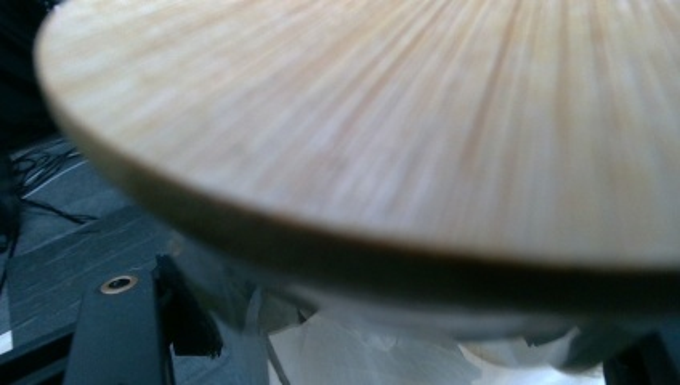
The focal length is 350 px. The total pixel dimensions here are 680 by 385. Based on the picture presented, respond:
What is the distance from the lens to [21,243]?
4.590 feet

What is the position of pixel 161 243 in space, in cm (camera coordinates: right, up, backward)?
(-12.6, -3.6, -24.5)

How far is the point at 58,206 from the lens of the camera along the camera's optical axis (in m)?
1.56

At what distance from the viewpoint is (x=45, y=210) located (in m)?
1.54

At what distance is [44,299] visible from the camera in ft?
0.71

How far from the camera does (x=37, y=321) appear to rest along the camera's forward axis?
206 millimetres

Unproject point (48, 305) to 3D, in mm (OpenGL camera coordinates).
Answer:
(-179, -71, -213)

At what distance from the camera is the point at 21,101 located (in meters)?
1.75

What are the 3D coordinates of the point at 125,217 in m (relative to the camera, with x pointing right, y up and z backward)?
(-0.163, -0.020, -0.264)

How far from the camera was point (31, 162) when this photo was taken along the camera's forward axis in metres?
1.81

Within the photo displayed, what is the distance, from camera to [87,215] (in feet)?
4.94

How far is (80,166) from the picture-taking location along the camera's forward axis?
178.0cm
